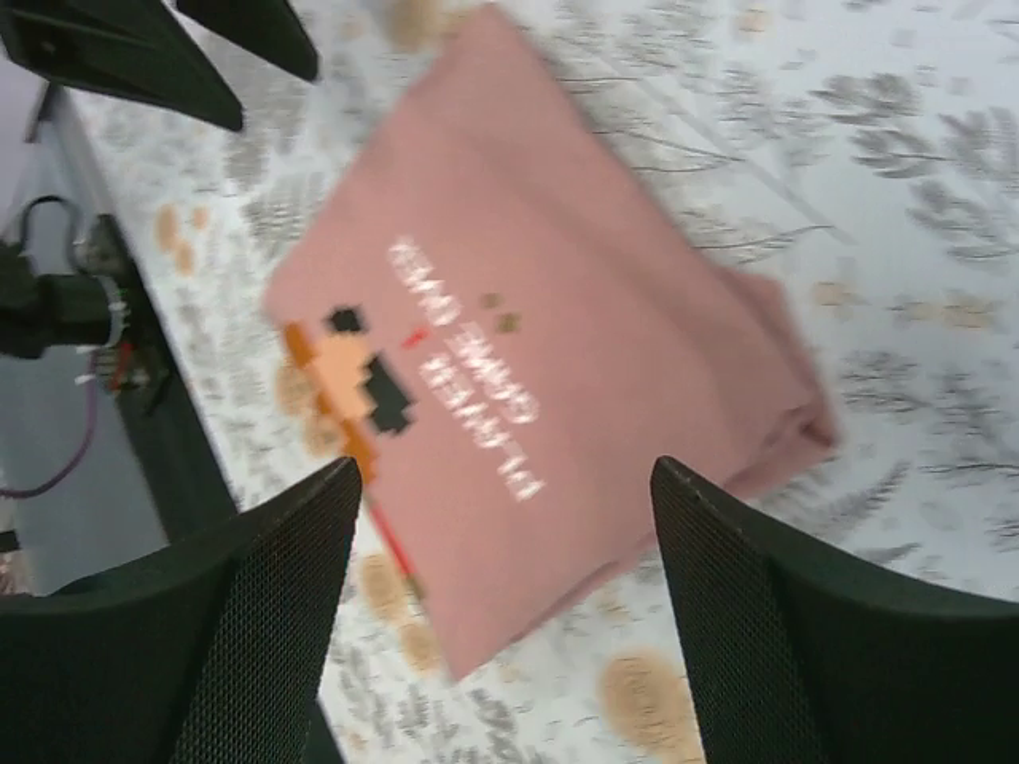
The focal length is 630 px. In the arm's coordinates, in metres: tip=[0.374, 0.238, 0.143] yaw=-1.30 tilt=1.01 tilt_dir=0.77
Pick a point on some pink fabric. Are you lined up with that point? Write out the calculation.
Pink fabric: at (561, 343)
Spot straight below the gripper: (678, 433)
Gap right in the picture: about -0.050 m
Gap up in the picture: about 0.035 m
Picture right, in the arm's axes = (cos(yaw), sin(yaw)) = (cos(-1.30), sin(-1.30)) = (0.267, -0.964)
Picture up, in the arm's axes = (-sin(yaw), cos(yaw)) = (0.964, 0.267)
Move = gap right * picture right + gap up * picture up = -0.050 * (0.267, -0.964) + 0.035 * (0.964, 0.267) = (0.020, 0.058) m
New position = tip + move = (0.374, 0.238) + (0.020, 0.058) = (0.394, 0.296) m
Distance to move = sqrt(0.020^2 + 0.058^2) = 0.061 m
Lined up (within 0.02 m)? 0.061 >= 0.02, so no
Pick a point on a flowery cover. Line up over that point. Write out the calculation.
Flowery cover: at (830, 144)
Spot straight below the gripper: (678, 433)
Gap right in the picture: about 0.048 m
Gap up in the picture: about 0.104 m
Picture right, in the arm's axes = (cos(yaw), sin(yaw)) = (cos(-1.30), sin(-1.30)) = (0.267, -0.964)
Picture up, in the arm's axes = (-sin(yaw), cos(yaw)) = (0.964, 0.267)
Move = gap right * picture right + gap up * picture up = 0.048 * (0.267, -0.964) + 0.104 * (0.964, 0.267) = (0.113, -0.019) m
New position = tip + move = (0.374, 0.238) + (0.113, -0.019) = (0.487, 0.219) m
Distance to move = sqrt(0.113^2 + (-0.019)^2) = 0.115 m
Lined up before moving (within 0.02 m)? 0.115 >= 0.02, so no
